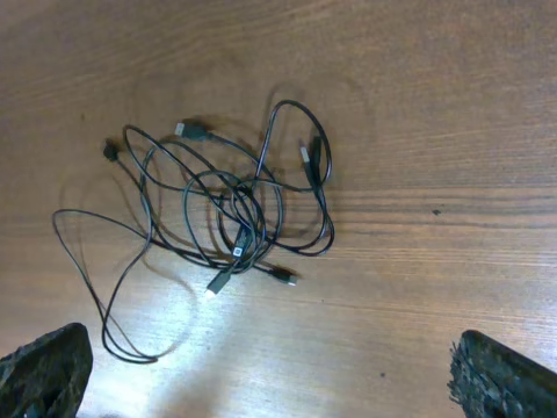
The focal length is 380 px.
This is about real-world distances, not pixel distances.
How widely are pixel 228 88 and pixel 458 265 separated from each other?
24.4cm

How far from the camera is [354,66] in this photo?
286 millimetres

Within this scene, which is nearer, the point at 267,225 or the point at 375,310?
the point at 375,310

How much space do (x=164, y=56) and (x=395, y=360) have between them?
35.6 cm

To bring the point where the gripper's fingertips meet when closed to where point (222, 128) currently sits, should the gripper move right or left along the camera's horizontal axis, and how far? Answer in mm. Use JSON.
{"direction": "left", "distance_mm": 52}

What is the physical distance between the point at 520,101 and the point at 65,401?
0.284m

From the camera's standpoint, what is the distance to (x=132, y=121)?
1.326ft

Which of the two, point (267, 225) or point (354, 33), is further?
point (267, 225)

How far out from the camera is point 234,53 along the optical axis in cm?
33.0

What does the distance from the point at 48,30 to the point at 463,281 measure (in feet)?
1.668

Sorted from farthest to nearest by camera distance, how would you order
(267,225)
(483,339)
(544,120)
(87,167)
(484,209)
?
1. (87,167)
2. (267,225)
3. (484,209)
4. (544,120)
5. (483,339)

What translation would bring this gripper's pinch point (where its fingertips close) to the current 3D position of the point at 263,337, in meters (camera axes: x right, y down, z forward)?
(-0.014, 0.099, 0.298)

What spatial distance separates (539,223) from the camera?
0.255 meters

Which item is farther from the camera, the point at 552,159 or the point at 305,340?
the point at 305,340

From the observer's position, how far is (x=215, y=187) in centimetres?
37.5

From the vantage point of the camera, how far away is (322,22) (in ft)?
0.949

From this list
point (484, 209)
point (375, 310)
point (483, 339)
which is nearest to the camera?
point (483, 339)

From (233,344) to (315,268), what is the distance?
5.67 inches

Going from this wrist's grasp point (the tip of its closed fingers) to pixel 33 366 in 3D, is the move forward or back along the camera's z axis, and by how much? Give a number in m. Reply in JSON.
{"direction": "back", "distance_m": 0.023}

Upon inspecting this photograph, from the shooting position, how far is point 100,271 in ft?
1.626

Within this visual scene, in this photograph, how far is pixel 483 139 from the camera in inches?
10.19

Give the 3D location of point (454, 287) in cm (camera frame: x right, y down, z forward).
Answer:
(13.6, 6.1, 29.2)

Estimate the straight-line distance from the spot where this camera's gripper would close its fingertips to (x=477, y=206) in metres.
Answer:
0.230

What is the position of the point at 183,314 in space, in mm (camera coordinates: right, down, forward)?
(-111, 123, 440)

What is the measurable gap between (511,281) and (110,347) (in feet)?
1.639

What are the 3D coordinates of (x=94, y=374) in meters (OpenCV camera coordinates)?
(-0.278, 0.250, 0.564)

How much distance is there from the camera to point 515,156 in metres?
0.252
